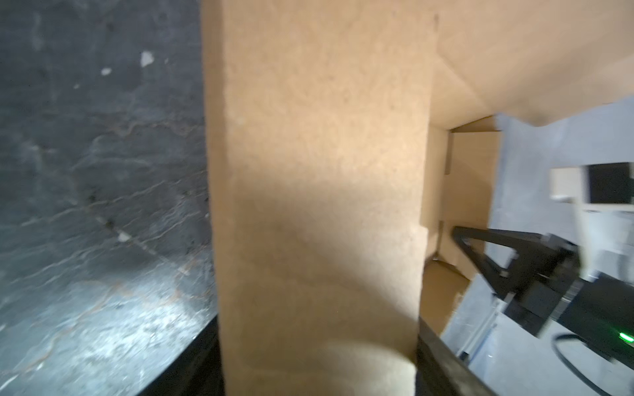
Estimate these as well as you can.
> Up-down offset from the TCP line to the cardboard at [318, 72], per the wrist camera?
3.4 inches up.
> Depth to the cardboard at [318, 72], please.
1.9 inches.
